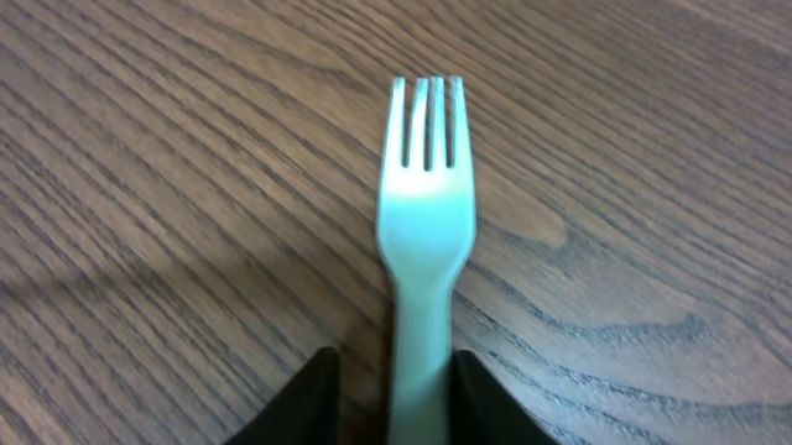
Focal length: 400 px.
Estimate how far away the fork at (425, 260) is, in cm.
10.9
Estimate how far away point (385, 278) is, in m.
0.11
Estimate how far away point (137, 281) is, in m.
0.11
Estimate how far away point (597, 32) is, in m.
0.13
